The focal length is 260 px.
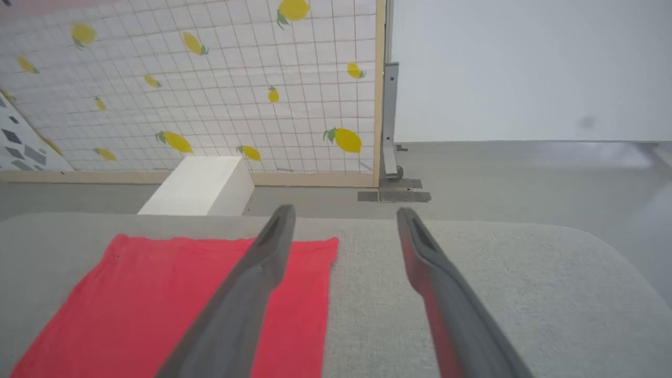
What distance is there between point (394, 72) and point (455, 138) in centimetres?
36.5

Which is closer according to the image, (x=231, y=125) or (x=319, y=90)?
(x=319, y=90)

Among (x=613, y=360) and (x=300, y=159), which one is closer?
(x=613, y=360)

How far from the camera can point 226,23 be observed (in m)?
0.628

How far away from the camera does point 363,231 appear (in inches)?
14.43

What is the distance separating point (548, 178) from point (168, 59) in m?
1.281

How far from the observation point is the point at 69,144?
952 millimetres

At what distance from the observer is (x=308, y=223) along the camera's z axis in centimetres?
38.9

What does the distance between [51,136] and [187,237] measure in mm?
1069

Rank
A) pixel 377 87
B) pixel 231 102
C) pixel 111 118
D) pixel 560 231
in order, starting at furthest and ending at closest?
pixel 111 118
pixel 231 102
pixel 377 87
pixel 560 231

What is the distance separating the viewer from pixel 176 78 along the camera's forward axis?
28.99 inches

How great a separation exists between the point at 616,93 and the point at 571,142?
209 mm

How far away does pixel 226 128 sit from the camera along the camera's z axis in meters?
0.841

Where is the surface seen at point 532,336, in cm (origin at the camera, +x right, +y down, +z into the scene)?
(19.2, 14.7, 24.9)

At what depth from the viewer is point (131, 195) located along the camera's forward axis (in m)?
1.029

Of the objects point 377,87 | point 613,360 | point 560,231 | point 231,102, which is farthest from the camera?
point 231,102

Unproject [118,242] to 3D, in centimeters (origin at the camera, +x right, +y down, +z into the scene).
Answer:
(-31.8, 7.9, 36.6)

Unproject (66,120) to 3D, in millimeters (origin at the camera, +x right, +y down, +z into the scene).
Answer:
(-961, -239, 872)

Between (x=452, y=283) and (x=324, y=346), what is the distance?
0.738 ft

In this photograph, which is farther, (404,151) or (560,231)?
(404,151)

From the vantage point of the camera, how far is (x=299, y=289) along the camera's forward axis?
297mm

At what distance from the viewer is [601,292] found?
0.278m

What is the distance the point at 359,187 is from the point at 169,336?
758 millimetres
